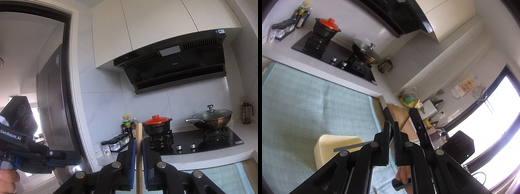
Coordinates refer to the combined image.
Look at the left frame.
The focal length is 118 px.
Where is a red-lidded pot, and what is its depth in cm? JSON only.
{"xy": [156, 125], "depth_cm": 82.9}
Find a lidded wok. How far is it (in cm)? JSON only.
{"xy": [211, 119], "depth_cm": 60.9}
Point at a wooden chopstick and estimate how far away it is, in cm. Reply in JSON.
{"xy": [139, 180], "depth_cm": 11.1}
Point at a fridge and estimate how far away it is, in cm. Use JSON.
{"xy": [51, 107], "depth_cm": 96.7}
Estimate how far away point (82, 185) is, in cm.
5.5
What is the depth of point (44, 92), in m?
1.045
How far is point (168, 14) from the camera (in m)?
0.631
